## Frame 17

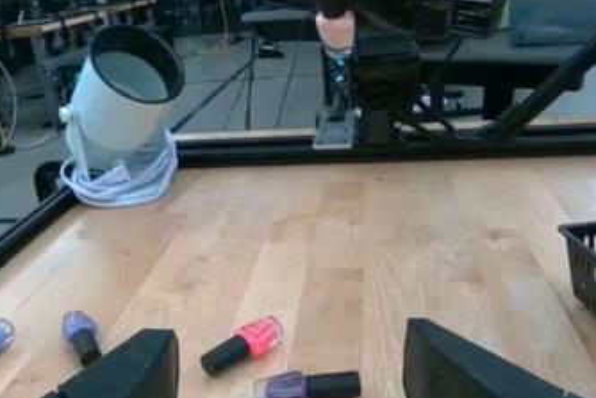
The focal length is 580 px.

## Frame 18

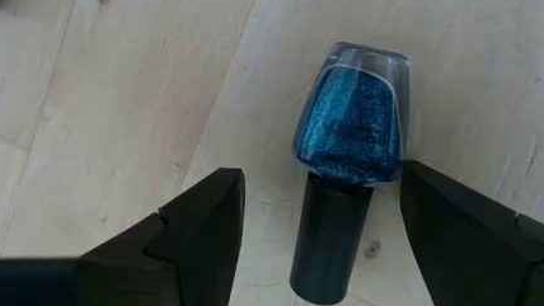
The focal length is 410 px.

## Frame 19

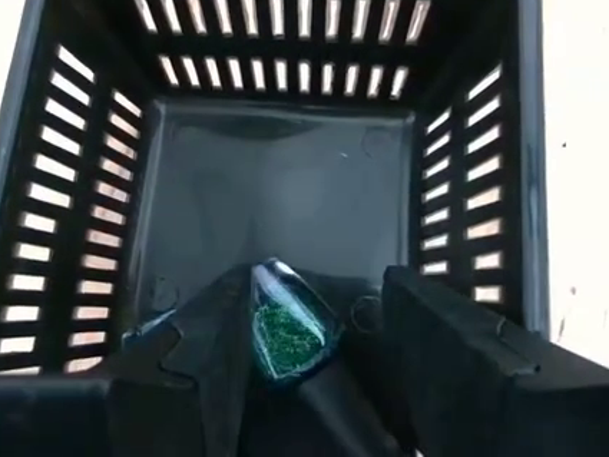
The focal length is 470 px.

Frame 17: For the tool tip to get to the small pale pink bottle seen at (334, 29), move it 2in to the right, 2in up and 13in forward.
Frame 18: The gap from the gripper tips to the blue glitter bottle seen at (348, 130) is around 1in.
